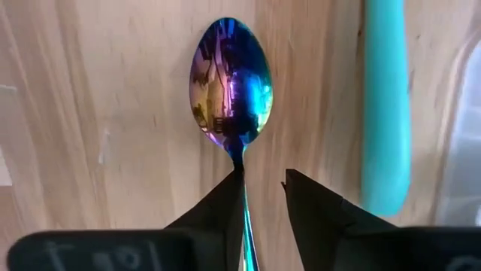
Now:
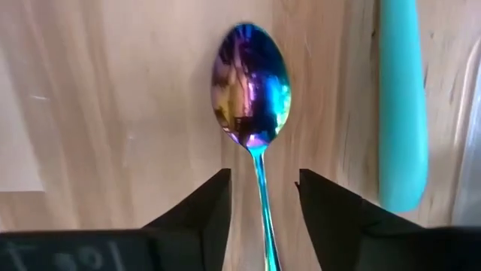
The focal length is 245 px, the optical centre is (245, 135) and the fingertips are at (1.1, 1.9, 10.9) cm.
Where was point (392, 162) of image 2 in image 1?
[375, 165]
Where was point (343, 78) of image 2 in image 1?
[327, 78]
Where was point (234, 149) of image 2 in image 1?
[213, 149]
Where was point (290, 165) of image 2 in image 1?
[270, 164]
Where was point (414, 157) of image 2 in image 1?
[397, 160]
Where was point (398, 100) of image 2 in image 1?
[382, 101]
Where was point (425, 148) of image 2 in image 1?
[408, 151]
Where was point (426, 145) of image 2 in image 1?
[409, 148]
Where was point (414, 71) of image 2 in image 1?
[399, 72]
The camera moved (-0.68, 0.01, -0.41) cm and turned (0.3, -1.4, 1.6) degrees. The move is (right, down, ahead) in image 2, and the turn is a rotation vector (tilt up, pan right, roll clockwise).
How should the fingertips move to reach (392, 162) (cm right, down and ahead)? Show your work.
In image 1: (375, 165)
Lens distortion: small
Corrected for the turn = (375, 165) rotated by (-0.3, 1.4, -1.6) degrees = (384, 163)
Shift in x = 384 − 392 = -8 px, too small to triangulate
Depth ≈ 11.5 cm
Right of the camera = (x − centre x) × depth / focal length = (392 − 245) × 11.5 / 245 = 6.9 cm
Down from the camera = (y − centre y) × depth / focal length = (162 − 135) × 11.5 / 245 = 1.3 cm
Offset = (right, down, depth) − fingertips = (6.9, 1.3, 11.5) − (1.1, 1.9, 10.9) = (5.8, -0.6, 0.6) cm
Would closing now pinch that exact spot? no
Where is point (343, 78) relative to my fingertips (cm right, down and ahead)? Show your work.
In image 1: (327, 78)
Lens distortion: small
Corrected for the turn = (327, 78) rotated by (-0.3, 1.4, -1.6) degrees = (332, 77)
Shift in x = 332 − 343 = -11 px
Pixels from centre = 332 − 245 = 87 px
Depth = (focal length × move right − pixels from centre × move ahead) / shift = (245 × (-0.68) − 87 × (-0.41)) / (-11) = (-166.6 − (-35.67)) / (-11) = -130.93 / (-11) = 11.9 cm
Right of the camera = (x − centre x) × depth / focal length = (343 − 245) × 11.9 / 245 = 4.8 cm
Down from the camera = (y − centre y) × depth / focal length = (78 − 135) × 11.9 / 245 = -2.8 cm
Offset = (right, down, depth) − fingertips = (4.8, -2.8, 11.9) − (1.1, 1.9, 10.9) = (3.7, -4.7, 1.0) cm
Would closing now pinch that exact spot? no
